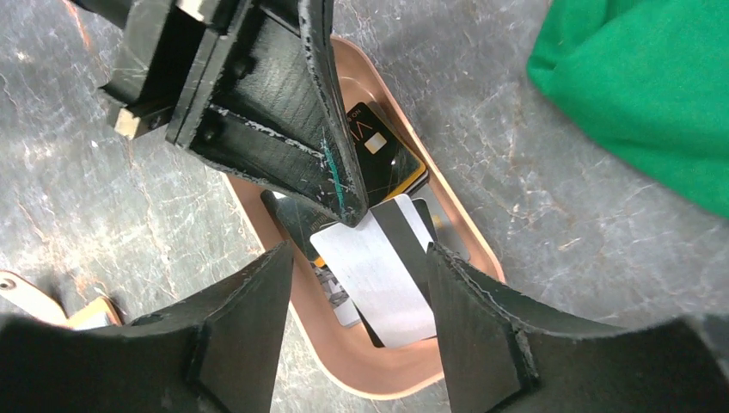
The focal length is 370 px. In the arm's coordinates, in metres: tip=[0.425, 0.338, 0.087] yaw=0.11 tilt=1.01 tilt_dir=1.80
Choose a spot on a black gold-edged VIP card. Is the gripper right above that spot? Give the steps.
Black gold-edged VIP card: pixel (390, 165)
Going straight down, the gripper lands at: (373, 249)
Offset right in the image ~ 0.006 m
Offset up in the image ~ 0.048 m
Image right, in the arm's axes = (cos(yaw), sin(yaw)) = (cos(0.11), sin(0.11)) = (0.994, 0.110)
Image up, in the arm's axes = (-sin(yaw), cos(yaw)) = (-0.110, 0.994)
Move = offset right * image right + offset up * image up = 0.006 * (0.994, 0.110) + 0.048 * (-0.110, 0.994) = (0.001, 0.048) m
Goal = tip + move = (0.425, 0.338) + (0.001, 0.048) = (0.426, 0.386) m
Distance to move = sqrt(0.001**2 + 0.048**2) = 0.048 m
Lined up (within 0.02 m)? 0.048 >= 0.02, so no
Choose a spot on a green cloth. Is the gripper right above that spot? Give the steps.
Green cloth: pixel (628, 64)
Going straight down, the gripper lands at: (373, 249)
Offset right in the image ~ 0.119 m
Offset up in the image ~ 0.085 m
Image right, in the arm's axes = (cos(yaw), sin(yaw)) = (cos(0.11), sin(0.11)) = (0.994, 0.110)
Image up, in the arm's axes = (-sin(yaw), cos(yaw)) = (-0.110, 0.994)
Move = offset right * image right + offset up * image up = 0.119 * (0.994, 0.110) + 0.085 * (-0.110, 0.994) = (0.109, 0.098) m
Goal = tip + move = (0.425, 0.338) + (0.109, 0.098) = (0.534, 0.436) m
Distance to move = sqrt(0.109**2 + 0.098**2) = 0.147 m
Lined up (within 0.02 m)? 0.147 >= 0.02, so no
